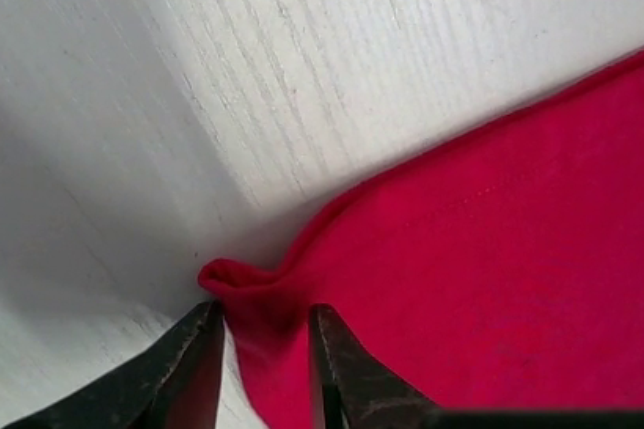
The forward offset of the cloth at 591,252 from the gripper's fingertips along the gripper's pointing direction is 3.3 centimeters.
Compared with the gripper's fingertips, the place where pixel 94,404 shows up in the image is lower.
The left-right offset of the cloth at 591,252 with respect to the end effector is 9.6 centimeters to the right.
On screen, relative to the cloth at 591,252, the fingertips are lower.
